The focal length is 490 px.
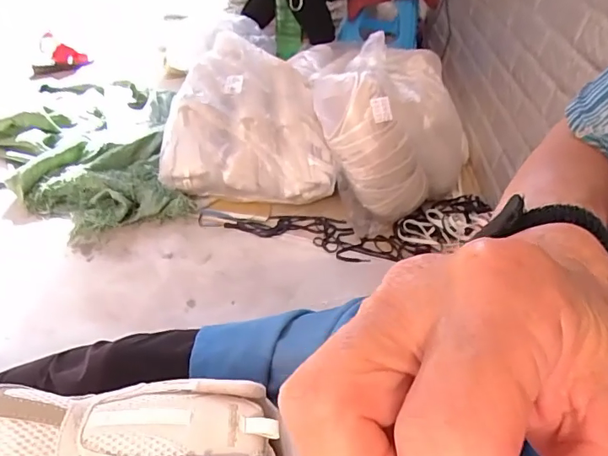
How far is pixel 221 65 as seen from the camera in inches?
49.75

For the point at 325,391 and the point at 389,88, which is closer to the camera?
the point at 325,391

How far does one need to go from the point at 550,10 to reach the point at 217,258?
0.854m

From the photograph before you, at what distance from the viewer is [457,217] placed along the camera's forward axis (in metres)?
1.142

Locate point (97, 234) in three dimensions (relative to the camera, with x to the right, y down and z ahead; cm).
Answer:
(-44.0, 1.5, 102.7)

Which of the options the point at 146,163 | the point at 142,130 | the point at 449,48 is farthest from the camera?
the point at 449,48

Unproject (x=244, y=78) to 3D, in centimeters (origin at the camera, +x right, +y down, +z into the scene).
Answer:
(-14.4, -36.1, 120.5)

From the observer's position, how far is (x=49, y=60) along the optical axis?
6.903ft

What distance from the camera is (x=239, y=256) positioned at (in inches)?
40.13

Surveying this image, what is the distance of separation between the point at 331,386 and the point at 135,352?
1.122ft

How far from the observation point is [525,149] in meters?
1.032

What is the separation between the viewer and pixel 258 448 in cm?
28.1

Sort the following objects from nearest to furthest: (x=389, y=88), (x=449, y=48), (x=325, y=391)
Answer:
(x=325, y=391), (x=389, y=88), (x=449, y=48)

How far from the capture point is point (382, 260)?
1.044 meters

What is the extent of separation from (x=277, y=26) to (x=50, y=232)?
147.3cm

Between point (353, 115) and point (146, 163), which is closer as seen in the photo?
point (353, 115)

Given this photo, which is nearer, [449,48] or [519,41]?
[519,41]

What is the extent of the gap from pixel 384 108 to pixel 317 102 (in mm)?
224

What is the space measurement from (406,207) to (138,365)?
0.825 meters

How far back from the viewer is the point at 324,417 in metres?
0.094

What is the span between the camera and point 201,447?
0.270 meters

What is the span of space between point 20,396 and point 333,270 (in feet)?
2.534

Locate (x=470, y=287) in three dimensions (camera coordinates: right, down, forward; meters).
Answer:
(0.035, 0.013, 0.102)
